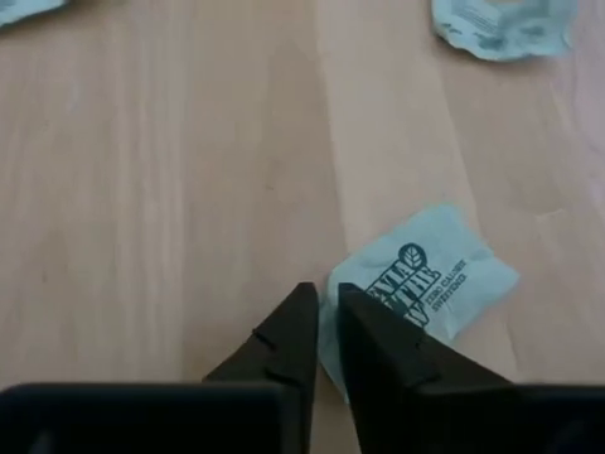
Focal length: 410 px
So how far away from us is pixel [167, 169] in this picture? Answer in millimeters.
The depth is 121 mm.
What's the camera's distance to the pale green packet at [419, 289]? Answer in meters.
0.116 m.
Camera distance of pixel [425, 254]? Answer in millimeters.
121 mm.
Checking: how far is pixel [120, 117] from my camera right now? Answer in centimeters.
12.5 cm.
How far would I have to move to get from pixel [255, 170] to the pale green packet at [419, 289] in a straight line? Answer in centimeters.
About 6.0 cm, straight-line.
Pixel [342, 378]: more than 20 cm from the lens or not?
No
